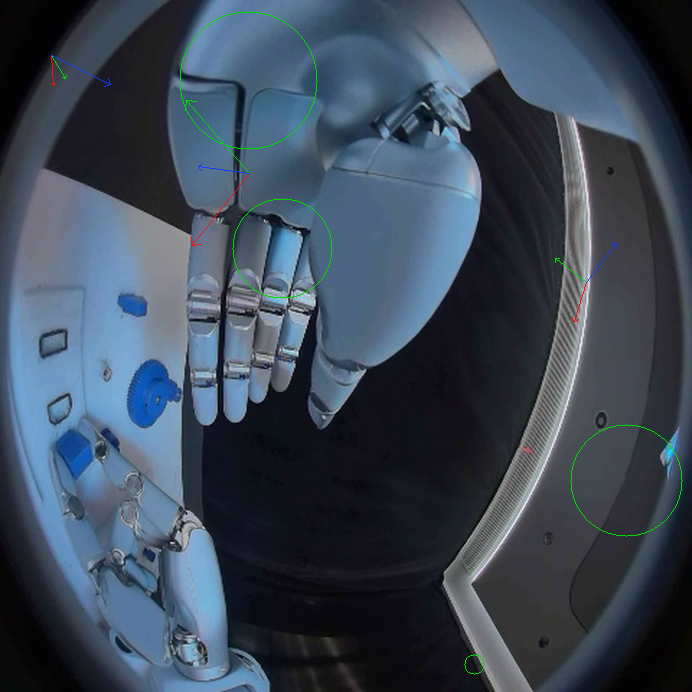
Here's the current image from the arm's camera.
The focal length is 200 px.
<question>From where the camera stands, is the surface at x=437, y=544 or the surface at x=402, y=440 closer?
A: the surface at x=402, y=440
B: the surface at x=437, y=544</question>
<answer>A: the surface at x=402, y=440</answer>
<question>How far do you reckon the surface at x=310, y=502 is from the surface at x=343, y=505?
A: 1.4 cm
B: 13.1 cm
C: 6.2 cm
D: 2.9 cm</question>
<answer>B: 13.1 cm</answer>
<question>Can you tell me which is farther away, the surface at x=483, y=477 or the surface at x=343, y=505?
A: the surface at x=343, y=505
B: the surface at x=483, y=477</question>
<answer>B: the surface at x=483, y=477</answer>
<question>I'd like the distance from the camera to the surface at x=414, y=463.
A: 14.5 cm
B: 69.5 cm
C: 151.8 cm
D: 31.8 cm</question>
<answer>B: 69.5 cm</answer>
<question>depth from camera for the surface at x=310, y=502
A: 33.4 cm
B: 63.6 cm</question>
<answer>B: 63.6 cm</answer>
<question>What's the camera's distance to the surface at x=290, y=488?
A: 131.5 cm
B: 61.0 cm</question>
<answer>B: 61.0 cm</answer>
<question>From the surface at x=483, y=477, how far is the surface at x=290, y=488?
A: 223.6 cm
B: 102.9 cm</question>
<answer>B: 102.9 cm</answer>
